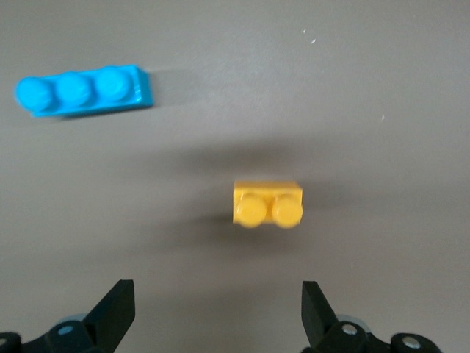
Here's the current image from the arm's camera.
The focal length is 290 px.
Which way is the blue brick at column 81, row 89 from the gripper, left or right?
left

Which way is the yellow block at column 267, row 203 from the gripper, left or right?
right

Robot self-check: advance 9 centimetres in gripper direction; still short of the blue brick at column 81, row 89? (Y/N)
N

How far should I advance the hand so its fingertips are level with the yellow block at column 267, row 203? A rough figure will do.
9 centimetres

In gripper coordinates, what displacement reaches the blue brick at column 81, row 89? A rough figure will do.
11 centimetres to the left, then 13 centimetres up, then 7 centimetres forward

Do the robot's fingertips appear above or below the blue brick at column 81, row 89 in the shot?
below

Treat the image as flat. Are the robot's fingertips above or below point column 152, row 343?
above

